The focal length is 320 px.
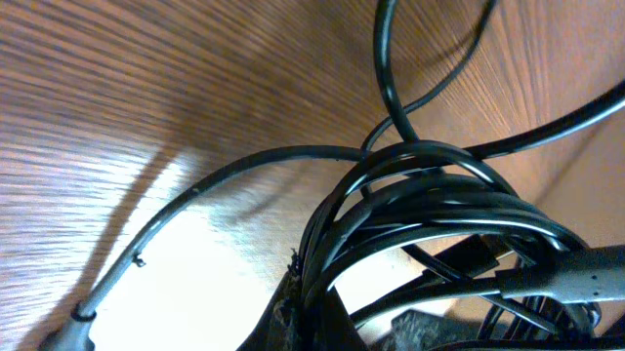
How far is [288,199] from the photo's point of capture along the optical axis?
12.9 cm

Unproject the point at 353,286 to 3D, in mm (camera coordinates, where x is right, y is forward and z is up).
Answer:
(30, 238, -83)

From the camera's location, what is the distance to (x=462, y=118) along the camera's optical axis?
0.631ft

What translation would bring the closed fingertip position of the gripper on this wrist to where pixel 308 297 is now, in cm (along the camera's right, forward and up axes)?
(0.0, -1.9, 0.4)

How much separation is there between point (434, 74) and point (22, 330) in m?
0.17

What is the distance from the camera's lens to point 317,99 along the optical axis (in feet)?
0.36

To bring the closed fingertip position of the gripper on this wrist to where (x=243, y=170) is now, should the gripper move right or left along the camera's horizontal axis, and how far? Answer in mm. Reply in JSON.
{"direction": "left", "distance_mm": 21}

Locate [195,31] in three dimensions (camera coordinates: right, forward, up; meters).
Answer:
(-0.027, 0.073, 0.034)

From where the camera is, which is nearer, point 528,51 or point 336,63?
point 336,63

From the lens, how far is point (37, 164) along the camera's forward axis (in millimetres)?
68

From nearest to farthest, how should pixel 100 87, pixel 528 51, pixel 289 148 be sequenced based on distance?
pixel 100 87, pixel 289 148, pixel 528 51

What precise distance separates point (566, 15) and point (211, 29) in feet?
0.81

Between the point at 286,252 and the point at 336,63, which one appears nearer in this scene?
the point at 336,63

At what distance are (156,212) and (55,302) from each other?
37mm

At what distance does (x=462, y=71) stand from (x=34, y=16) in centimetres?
16.6

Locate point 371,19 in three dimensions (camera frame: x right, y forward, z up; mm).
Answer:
(20, 105, 52)

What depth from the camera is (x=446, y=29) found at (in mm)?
134

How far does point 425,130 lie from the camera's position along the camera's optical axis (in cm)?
17.1

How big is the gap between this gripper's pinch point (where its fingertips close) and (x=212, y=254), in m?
0.04

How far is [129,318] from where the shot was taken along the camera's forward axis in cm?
11.0

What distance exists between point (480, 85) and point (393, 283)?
0.631ft

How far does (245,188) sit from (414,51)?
0.09 metres

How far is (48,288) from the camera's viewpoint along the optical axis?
85mm

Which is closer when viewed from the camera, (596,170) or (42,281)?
(42,281)

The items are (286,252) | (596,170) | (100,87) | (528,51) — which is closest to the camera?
(100,87)

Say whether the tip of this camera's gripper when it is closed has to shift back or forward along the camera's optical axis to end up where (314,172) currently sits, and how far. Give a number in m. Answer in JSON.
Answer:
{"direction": "forward", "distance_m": 0.035}

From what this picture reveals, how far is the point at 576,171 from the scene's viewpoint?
710 millimetres
